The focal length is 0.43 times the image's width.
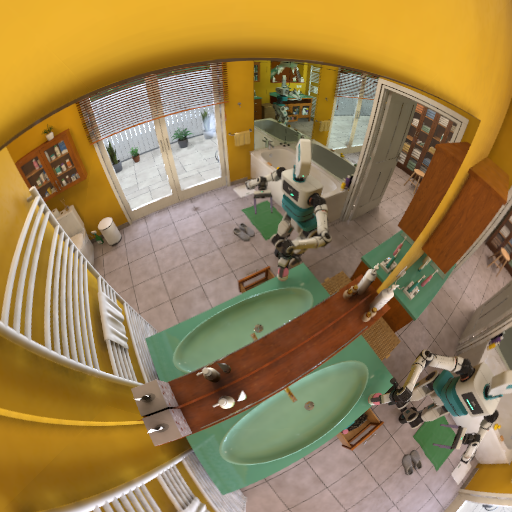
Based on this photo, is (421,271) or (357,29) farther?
(421,271)

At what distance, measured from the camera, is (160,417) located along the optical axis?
1.797 ft

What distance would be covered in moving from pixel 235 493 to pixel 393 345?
169.8 cm

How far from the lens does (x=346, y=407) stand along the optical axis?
3.325ft

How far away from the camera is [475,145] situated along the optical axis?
46.0cm

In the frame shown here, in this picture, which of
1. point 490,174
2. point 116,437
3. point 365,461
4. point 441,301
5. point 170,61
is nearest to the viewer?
point 170,61

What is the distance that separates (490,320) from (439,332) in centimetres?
71.9

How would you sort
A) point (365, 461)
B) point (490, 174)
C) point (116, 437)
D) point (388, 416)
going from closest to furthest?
1. point (116, 437)
2. point (490, 174)
3. point (365, 461)
4. point (388, 416)

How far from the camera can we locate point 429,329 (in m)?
2.022

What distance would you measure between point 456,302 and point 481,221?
2500 mm

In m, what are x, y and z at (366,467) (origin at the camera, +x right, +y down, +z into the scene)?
(1.037, 1.985, 1.193)

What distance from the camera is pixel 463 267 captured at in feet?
8.430

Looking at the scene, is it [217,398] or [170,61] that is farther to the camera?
[217,398]

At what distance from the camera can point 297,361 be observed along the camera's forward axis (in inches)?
31.39

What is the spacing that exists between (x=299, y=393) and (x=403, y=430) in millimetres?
1558

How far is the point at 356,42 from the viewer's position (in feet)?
0.300

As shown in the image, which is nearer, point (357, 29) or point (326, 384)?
point (357, 29)

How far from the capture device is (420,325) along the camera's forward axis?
6.787 feet

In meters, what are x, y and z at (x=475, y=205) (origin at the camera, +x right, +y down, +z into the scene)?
(1.072, -0.247, 0.675)

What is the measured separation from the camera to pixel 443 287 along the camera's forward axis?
2.367 m

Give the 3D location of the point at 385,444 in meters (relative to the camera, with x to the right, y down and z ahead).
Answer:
(1.256, 1.828, 1.313)

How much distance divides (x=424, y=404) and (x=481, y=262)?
10.180 feet

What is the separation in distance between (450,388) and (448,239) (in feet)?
3.071
